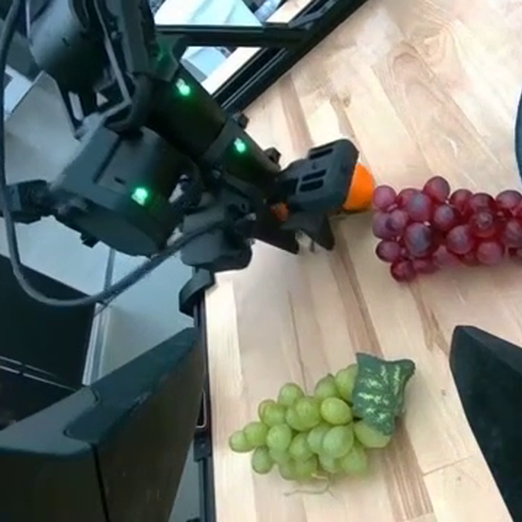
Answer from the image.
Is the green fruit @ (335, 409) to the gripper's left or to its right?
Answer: Right
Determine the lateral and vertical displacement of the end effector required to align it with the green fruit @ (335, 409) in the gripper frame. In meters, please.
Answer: 0.024 meters right, then 0.135 meters down
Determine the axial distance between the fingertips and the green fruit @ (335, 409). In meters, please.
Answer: 0.151 meters
